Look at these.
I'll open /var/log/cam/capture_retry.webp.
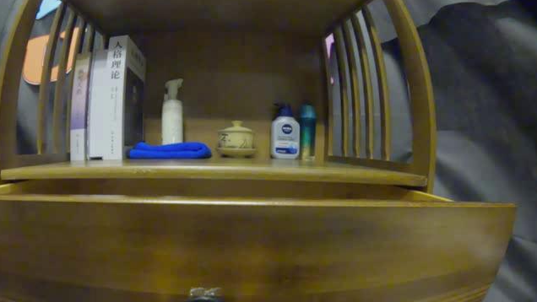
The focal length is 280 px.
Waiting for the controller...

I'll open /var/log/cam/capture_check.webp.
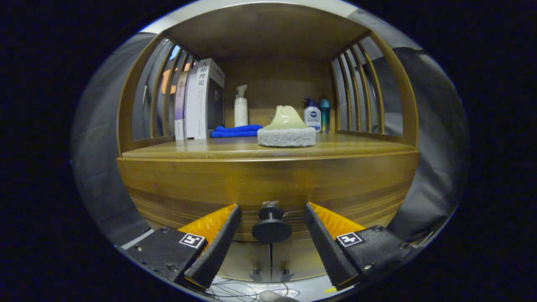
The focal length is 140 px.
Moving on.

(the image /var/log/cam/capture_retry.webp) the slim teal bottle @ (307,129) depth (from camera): 24.7 in
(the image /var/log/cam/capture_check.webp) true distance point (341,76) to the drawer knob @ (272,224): 21.1 in
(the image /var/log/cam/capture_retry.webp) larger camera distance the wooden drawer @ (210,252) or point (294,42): point (294,42)
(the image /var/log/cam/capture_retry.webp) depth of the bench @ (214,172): 10.3 in
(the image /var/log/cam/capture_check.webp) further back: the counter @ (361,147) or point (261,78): point (261,78)
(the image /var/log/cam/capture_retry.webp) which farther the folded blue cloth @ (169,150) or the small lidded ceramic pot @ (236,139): the small lidded ceramic pot
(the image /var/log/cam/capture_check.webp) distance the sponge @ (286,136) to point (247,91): 15.1 in
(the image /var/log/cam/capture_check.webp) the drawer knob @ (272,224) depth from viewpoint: 4.3 in
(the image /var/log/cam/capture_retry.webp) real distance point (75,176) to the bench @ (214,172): 6.0 in
